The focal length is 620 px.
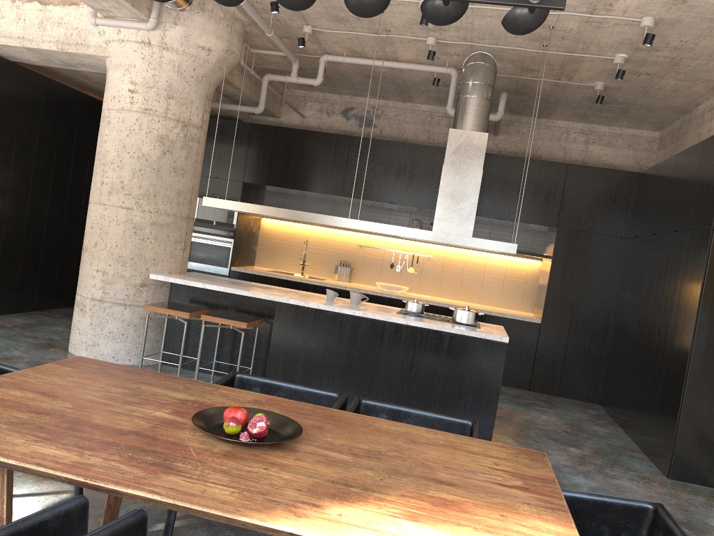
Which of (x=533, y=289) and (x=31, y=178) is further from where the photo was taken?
(x=533, y=289)

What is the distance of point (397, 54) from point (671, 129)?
12.9 feet

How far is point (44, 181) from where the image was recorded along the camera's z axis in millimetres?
8012

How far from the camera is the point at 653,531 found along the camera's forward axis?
7.88ft

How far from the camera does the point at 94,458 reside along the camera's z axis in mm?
1991

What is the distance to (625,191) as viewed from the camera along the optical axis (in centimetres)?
790

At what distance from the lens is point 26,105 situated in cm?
748

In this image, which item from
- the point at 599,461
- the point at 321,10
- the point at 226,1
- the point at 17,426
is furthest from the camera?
the point at 321,10

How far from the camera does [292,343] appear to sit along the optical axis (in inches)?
231

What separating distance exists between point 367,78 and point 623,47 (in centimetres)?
352

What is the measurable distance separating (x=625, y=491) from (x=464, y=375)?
61.3 inches

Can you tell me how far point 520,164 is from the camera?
8134mm

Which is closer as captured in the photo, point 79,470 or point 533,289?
point 79,470

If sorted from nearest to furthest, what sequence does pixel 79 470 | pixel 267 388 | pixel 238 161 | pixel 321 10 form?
pixel 79 470
pixel 267 388
pixel 321 10
pixel 238 161

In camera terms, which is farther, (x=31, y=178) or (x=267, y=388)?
(x=31, y=178)

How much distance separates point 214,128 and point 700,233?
20.9 ft

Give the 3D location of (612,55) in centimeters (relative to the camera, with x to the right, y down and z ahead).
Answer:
(253, -210, 611)

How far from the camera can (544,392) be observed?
8.11m

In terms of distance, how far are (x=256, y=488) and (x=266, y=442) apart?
16.5 inches

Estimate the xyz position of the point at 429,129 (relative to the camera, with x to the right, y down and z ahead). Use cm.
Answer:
(110, -210, 936)

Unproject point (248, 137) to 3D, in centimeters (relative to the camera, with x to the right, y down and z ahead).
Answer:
(-154, -185, 879)

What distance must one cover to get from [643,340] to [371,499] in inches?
216

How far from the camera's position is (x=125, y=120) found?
6.09 metres
